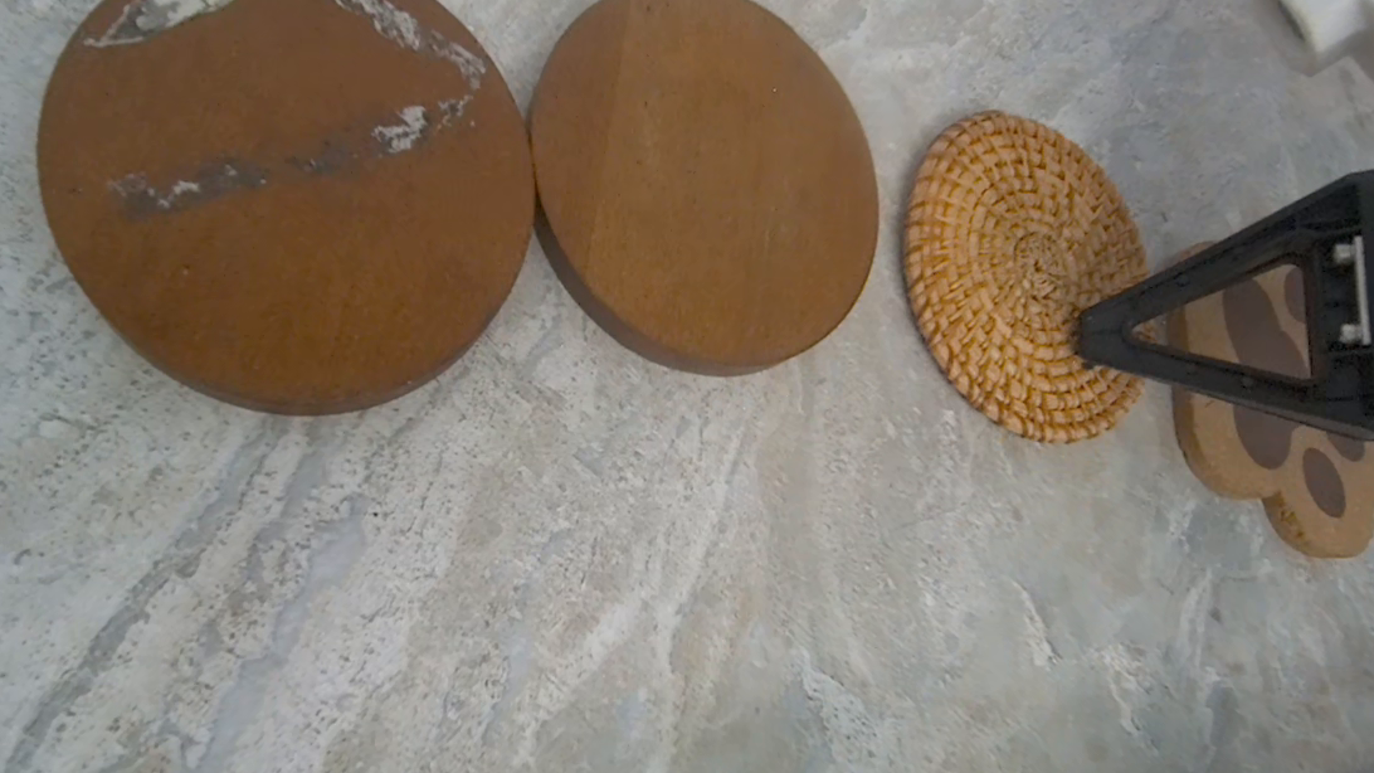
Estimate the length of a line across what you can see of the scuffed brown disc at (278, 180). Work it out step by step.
True size ~ 10.9 cm
Edges: (123, 336), (447, 12)
Size in the image = sqrt((447 - 123)**2 + (336 - 12)**2) = 458 px
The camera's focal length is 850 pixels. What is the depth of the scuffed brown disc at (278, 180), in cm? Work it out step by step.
Depth = focal length * true size / size in the image = 850 * 10.9 / 458 = 20.2 cm
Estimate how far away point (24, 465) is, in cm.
17.8
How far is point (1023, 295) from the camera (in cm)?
27.9
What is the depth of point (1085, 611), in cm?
26.7
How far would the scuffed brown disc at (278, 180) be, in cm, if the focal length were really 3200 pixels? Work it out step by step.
Depth = focal length * true size / size in the image = 3200 * 10.9 / 458 = 76.2 cm
